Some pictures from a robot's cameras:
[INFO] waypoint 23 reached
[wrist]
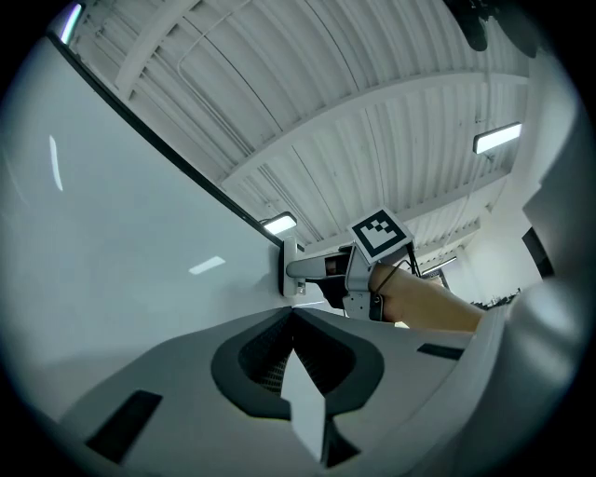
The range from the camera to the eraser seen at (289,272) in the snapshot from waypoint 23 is 25.4 cm.
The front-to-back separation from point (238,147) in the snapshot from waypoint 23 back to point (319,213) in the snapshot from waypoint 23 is 78.4 cm.
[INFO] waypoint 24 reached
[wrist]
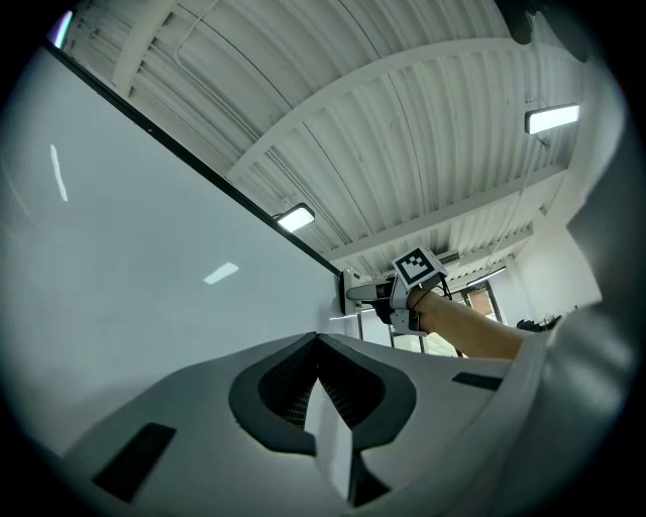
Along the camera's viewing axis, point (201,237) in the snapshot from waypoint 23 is 19.0 cm out.
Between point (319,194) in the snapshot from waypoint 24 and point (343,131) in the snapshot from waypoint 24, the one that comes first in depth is point (343,131) in the snapshot from waypoint 24.
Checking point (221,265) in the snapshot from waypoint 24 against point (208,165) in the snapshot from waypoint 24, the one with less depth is point (221,265) in the snapshot from waypoint 24.
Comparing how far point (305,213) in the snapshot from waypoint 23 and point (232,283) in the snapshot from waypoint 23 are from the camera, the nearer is point (232,283) in the snapshot from waypoint 23.
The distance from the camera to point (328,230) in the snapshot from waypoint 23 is 232.2 cm.
